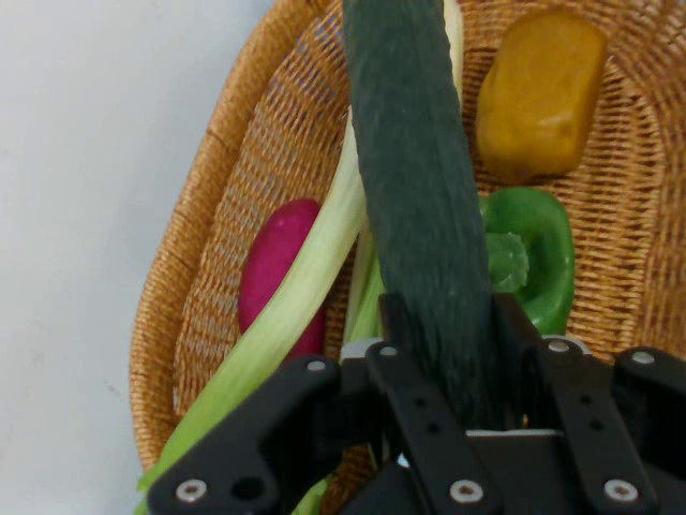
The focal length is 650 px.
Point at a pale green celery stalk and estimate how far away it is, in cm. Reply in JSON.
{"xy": [265, 343], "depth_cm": 26.9}
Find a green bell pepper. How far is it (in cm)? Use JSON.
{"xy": [527, 214], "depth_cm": 25.5}
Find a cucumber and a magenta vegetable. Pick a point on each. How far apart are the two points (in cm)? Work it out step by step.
Cucumber: pixel (413, 152), depth ≈ 19.5 cm
Magenta vegetable: pixel (277, 244), depth ≈ 32.1 cm
Difference across the image ≈ 5.9 cm
Depth difference = 32.1 - 19.5 = 12.6 cm
Distance = √(difference across the image² + depth difference²) = √(5.9² + 12.6²) = 13.9 cm
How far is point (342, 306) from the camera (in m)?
0.342
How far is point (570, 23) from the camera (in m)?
0.315
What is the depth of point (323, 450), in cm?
14.4
